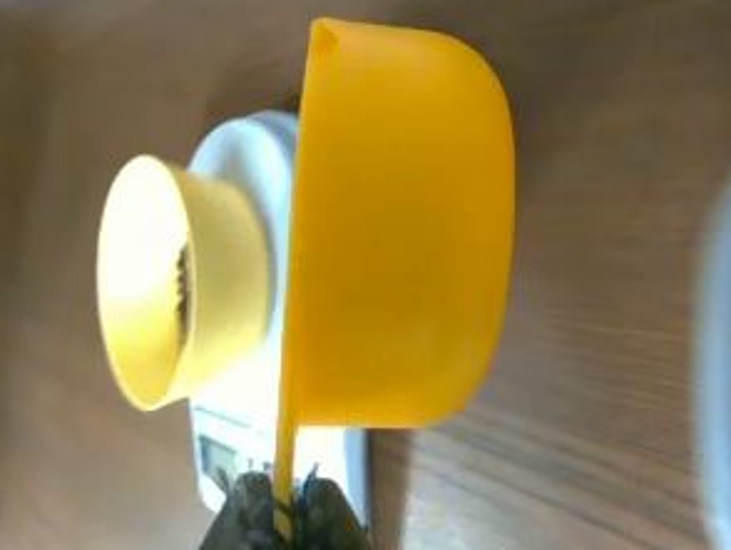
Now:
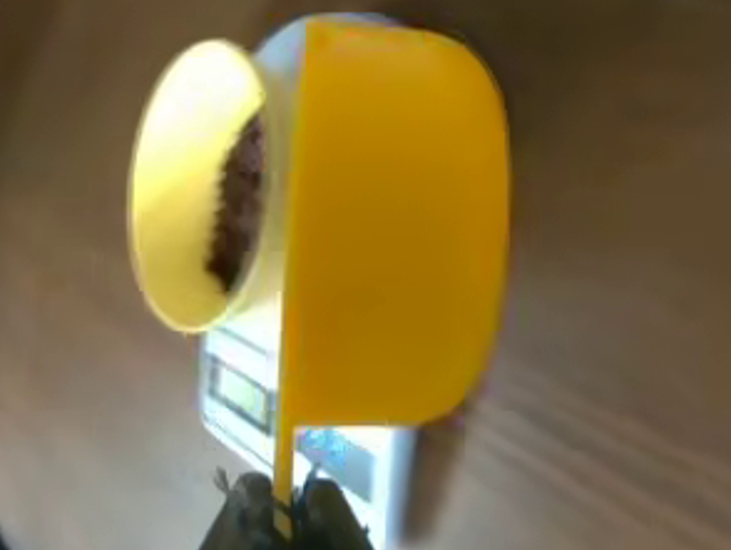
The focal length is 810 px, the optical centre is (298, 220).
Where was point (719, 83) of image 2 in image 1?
[543, 118]
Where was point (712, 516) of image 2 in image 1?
[604, 491]
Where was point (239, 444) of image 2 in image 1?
hidden
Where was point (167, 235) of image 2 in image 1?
[139, 329]
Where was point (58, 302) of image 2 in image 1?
[80, 416]
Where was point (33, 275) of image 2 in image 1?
[57, 394]
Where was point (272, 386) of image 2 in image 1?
[253, 452]
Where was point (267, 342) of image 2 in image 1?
[242, 412]
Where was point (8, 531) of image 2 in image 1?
out of view
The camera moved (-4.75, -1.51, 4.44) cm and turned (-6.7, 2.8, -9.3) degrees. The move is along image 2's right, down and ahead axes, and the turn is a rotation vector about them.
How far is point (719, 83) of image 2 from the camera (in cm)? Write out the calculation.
In image 1: (543, 118)
Lens distortion: small
With the camera's turn undone = (543, 118) rotated by (6.7, -2.8, 9.3) degrees = (526, 61)
Shift in x = 526 - 719 = -193 px
Pixels from centre = 526 - 298 = 228 px
Depth = (focal length * move right - pixels from centre * move ahead) / shift = (810 * (-4.75) - 228 * 4.44) / (-193) = (-3847.5 - 1012.32) / (-193) = -4859.82 / (-193) = 25.2 cm
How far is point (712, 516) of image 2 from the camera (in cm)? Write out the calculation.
In image 1: (604, 491)
Lens distortion: small
With the camera's turn undone = (604, 491) rotated by (6.7, -2.8, 9.3) degrees = (512, 426)
Shift in x = 512 - 712 = -200 px
Pixels from centre = 512 - 298 = 214 px
Depth = (focal length * move right - pixels from centre * move ahead) / shift = (810 * (-4.75) - 214 * 4.44) / (-200) = (-3847.5 - 950.16) / (-200) = -4797.66 / (-200) = 24.0 cm
